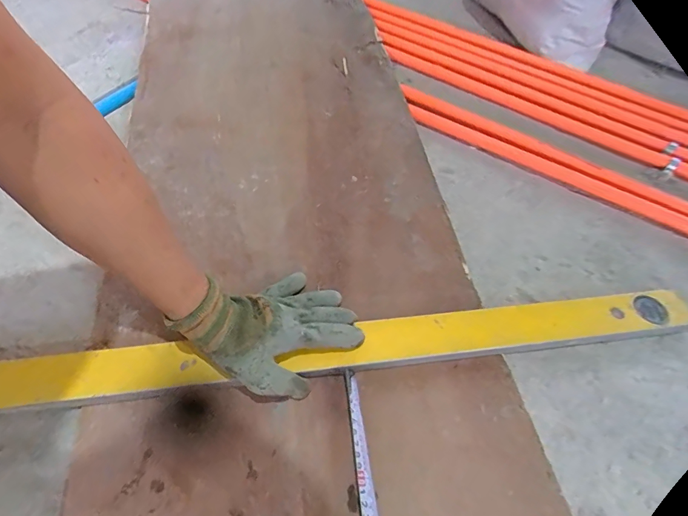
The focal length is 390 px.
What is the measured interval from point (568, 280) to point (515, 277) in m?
0.069

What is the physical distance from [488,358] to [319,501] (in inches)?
9.41

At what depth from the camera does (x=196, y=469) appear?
1.166ft

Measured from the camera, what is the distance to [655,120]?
785 mm

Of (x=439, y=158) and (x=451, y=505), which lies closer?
(x=451, y=505)

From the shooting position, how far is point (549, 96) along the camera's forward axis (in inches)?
29.60

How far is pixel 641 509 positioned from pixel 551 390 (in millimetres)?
117

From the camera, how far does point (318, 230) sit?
53.5 cm

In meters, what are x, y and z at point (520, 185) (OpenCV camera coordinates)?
(0.271, -0.113, 0.647)

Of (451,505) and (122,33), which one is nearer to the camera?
(451,505)

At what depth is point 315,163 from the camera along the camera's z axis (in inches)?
23.75

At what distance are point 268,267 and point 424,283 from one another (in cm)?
19.8

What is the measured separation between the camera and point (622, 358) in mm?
496

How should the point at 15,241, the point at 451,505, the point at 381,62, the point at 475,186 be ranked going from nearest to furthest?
the point at 451,505 → the point at 15,241 → the point at 475,186 → the point at 381,62

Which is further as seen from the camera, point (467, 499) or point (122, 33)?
point (122, 33)

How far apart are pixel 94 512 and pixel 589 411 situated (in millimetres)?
497

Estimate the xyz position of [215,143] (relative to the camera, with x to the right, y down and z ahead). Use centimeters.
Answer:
(-20.1, -17.9, 59.6)

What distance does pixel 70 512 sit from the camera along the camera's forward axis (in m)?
0.322

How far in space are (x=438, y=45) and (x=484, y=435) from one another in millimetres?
748

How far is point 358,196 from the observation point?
57.0 cm

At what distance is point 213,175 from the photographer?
55.5 centimetres

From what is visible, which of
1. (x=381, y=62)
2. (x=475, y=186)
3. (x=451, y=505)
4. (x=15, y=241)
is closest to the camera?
(x=451, y=505)

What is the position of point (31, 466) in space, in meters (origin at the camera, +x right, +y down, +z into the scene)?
(-0.290, 0.193, 0.336)
